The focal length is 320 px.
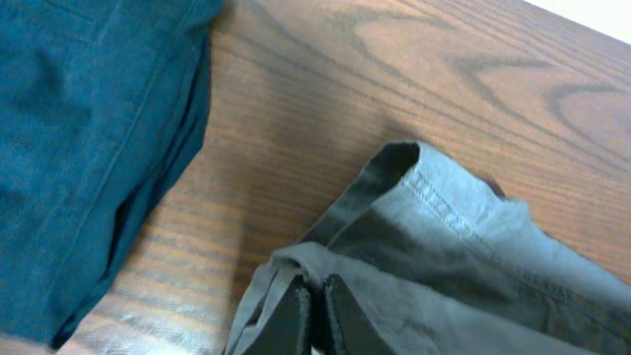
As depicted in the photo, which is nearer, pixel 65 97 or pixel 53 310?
pixel 53 310

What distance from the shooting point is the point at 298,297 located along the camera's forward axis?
0.08 metres

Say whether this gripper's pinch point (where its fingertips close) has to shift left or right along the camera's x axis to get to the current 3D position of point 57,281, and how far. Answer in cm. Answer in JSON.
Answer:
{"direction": "left", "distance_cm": 10.6}

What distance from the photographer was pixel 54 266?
0.13 meters

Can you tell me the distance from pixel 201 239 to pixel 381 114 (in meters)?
0.15

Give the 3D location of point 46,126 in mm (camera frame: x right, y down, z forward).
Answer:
(-129, -24, 150)

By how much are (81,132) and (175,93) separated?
0.154 feet

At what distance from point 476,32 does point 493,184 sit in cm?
14.0

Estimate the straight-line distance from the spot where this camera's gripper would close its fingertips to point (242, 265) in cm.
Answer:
10.8

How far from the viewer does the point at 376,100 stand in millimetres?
242

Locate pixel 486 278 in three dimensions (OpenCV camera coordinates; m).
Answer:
(0.120, 0.072, 0.227)

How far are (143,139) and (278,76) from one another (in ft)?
0.35

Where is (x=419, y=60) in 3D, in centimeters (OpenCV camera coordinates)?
(8.3, -9.6, 26.1)

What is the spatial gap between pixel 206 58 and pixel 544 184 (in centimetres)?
27.9

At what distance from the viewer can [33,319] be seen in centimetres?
12.6

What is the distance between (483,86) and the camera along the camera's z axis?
0.27 metres

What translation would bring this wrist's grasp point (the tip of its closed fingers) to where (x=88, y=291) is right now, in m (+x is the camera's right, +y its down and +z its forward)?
(-0.099, 0.015, 0.042)

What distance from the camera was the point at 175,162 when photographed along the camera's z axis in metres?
0.18

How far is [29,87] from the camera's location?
154 millimetres

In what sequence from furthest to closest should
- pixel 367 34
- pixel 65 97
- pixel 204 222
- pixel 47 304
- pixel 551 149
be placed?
pixel 551 149
pixel 367 34
pixel 204 222
pixel 65 97
pixel 47 304

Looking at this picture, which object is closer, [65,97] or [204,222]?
[65,97]

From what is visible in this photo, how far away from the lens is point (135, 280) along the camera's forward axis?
0.18 m

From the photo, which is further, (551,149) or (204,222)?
(551,149)

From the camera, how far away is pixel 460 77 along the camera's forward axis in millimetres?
267

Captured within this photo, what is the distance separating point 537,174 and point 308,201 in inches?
7.81

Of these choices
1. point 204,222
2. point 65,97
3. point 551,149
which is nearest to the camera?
point 65,97

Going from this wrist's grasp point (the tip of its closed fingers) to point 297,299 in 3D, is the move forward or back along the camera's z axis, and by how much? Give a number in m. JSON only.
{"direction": "back", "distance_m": 0.020}
